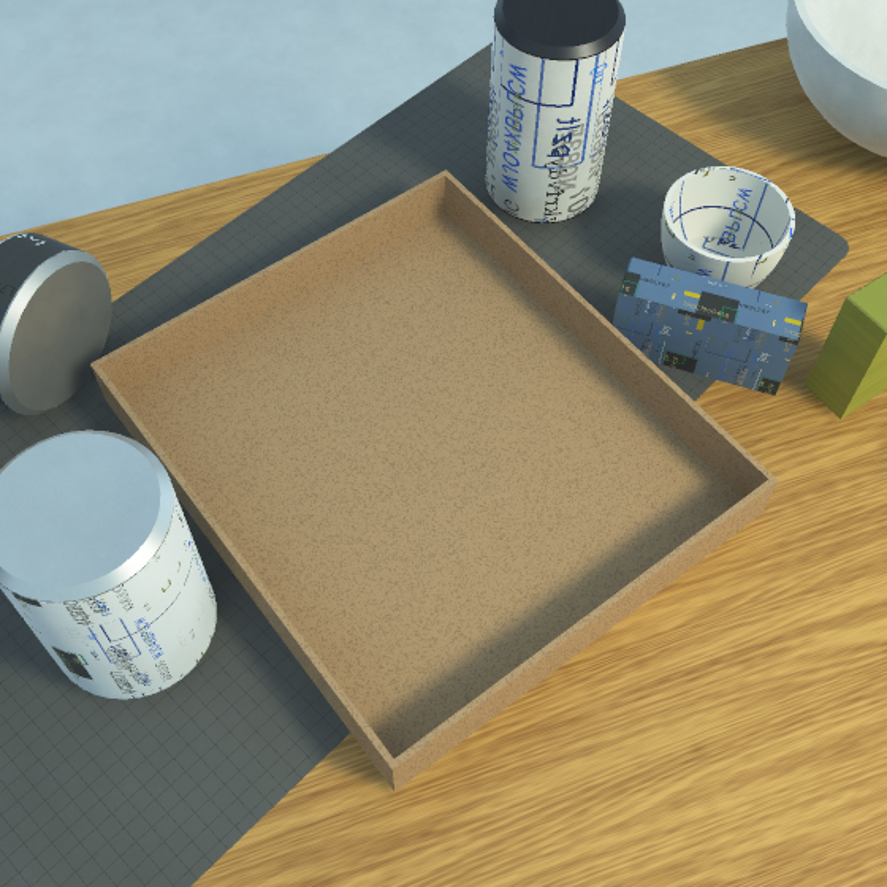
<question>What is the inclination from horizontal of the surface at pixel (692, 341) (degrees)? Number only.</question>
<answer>90</answer>
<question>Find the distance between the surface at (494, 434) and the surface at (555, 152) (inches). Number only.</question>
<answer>6.2</answer>
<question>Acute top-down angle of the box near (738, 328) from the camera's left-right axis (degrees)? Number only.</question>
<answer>19</answer>
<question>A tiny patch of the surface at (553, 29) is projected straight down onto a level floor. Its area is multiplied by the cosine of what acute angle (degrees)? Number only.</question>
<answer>0</answer>
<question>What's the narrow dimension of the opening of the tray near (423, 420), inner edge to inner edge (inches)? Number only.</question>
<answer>8.4</answer>
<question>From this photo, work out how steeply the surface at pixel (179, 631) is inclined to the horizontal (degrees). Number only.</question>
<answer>90</answer>
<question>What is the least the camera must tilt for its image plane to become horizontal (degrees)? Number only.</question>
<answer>32</answer>
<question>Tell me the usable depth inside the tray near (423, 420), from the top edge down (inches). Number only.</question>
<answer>1.1</answer>
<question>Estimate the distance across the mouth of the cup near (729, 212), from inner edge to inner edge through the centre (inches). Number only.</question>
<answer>2.5</answer>
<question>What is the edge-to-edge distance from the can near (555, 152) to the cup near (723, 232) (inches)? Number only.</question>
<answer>1.8</answer>
